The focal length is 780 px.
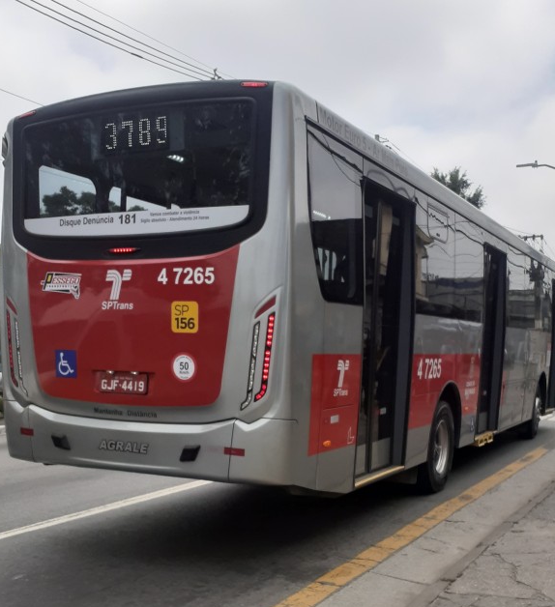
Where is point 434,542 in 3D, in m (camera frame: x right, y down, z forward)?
(1.29, 1.96, 6.35)

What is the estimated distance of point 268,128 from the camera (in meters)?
5.39

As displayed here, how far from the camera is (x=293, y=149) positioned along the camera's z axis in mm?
5376

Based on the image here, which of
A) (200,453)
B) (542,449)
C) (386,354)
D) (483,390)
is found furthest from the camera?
(542,449)

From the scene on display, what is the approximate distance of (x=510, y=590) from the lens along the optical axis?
4998mm

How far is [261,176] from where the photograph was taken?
5.36m

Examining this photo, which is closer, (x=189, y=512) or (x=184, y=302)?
(x=184, y=302)

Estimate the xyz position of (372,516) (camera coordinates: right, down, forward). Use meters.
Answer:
(0.90, 2.02, 7.35)

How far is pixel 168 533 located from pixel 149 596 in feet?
5.27

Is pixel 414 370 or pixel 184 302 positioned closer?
pixel 184 302

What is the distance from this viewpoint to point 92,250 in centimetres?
585

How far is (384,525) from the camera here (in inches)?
276

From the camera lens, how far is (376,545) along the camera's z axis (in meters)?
6.28

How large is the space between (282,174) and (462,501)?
4438mm

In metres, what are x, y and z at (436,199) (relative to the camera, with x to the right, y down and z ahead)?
(1.68, -1.10, 8.23)

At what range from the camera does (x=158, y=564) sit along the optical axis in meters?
5.61

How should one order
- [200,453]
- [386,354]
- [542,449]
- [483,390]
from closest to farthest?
1. [200,453]
2. [386,354]
3. [483,390]
4. [542,449]

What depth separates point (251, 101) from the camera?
5466mm

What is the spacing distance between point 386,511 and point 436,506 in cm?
59

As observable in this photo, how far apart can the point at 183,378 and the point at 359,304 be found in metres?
1.61

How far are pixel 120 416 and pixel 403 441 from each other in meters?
2.90

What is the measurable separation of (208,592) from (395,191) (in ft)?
12.8

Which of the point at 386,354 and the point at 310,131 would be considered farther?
the point at 386,354
